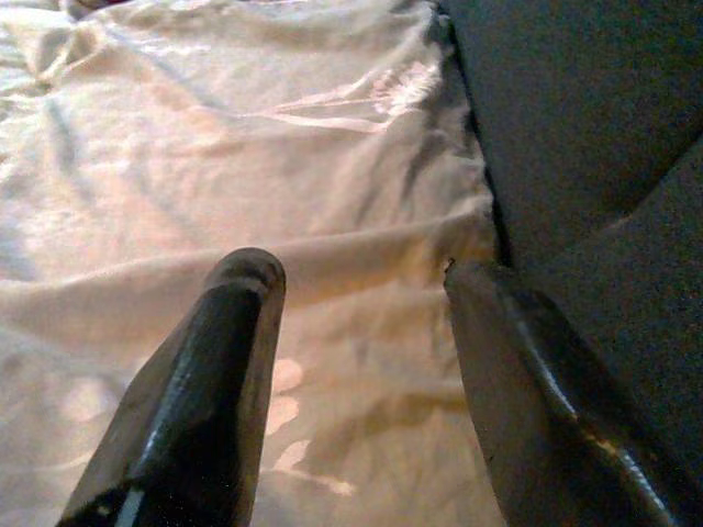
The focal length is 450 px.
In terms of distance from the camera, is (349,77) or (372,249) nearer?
(372,249)

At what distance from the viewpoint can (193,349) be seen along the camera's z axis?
6.2 cm

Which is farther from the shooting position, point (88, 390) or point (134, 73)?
point (134, 73)

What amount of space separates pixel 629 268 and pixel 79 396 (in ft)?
0.797

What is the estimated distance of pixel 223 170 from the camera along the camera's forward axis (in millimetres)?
267

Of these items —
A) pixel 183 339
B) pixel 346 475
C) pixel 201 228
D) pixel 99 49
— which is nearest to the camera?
pixel 183 339

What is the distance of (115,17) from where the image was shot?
37.6cm

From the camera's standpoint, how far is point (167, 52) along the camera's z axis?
0.338m

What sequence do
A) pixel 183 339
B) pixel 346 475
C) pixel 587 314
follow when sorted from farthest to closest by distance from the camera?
pixel 587 314
pixel 346 475
pixel 183 339

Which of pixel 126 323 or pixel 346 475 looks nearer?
pixel 346 475

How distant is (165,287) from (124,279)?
0.073 feet

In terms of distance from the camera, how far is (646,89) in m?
0.170

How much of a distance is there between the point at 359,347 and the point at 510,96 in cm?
18.6

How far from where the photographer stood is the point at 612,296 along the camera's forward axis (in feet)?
0.622

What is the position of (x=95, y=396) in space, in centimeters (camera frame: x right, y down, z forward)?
(-11.4, 6.1, 19.4)

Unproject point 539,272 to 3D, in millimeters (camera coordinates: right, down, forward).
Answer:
(106, 7, 245)

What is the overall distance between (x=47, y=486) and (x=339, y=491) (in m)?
0.121

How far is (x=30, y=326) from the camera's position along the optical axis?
21.2 centimetres

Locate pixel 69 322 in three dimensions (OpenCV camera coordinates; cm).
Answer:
(-13.6, 3.0, 21.1)

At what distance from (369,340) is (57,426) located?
0.470 ft

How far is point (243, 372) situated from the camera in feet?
0.202

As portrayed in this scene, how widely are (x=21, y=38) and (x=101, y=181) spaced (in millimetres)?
209

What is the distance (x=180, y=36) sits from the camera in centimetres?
34.8
